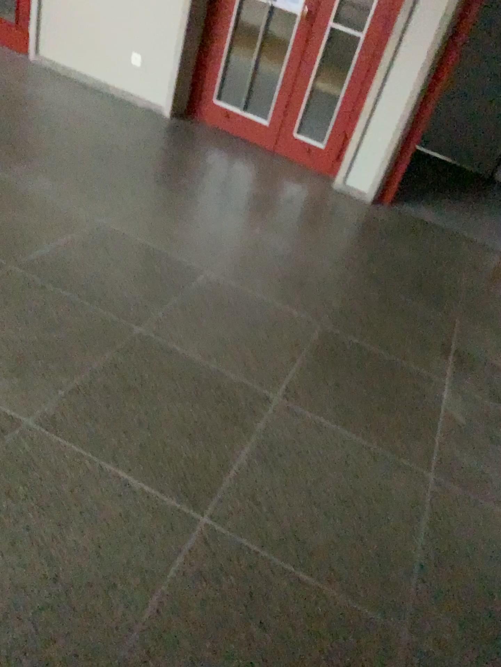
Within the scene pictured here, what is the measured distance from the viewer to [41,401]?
195 centimetres

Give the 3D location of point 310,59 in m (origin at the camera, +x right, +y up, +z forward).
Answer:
(0.49, 2.14, 4.43)

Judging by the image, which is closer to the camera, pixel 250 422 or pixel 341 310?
pixel 250 422

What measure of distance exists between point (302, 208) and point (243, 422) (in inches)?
92.2

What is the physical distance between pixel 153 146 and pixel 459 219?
2.71 meters

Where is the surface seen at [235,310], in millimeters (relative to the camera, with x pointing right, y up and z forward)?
(-74, 82, 2771)

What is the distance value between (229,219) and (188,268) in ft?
2.54

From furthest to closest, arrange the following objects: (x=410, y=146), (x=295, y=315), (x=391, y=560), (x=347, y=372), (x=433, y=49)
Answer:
(x=410, y=146)
(x=433, y=49)
(x=295, y=315)
(x=347, y=372)
(x=391, y=560)

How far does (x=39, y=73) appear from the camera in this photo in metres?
4.97

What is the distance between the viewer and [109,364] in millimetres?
2203

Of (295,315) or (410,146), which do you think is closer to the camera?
(295,315)

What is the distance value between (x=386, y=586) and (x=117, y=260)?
1.94 metres

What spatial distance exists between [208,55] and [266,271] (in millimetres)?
2636

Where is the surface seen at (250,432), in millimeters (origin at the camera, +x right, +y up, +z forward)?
(3, -406, 2105)

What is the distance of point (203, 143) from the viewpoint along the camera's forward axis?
15.3 ft

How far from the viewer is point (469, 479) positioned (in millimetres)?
2209

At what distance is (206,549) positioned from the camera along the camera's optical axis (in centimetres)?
167

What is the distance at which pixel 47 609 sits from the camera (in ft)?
4.63

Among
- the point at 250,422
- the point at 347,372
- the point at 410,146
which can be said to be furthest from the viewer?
the point at 410,146

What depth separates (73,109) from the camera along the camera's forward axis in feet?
14.6

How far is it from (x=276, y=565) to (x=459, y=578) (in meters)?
0.63

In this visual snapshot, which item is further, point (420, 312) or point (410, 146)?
point (410, 146)

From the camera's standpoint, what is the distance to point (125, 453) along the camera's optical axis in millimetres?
1865
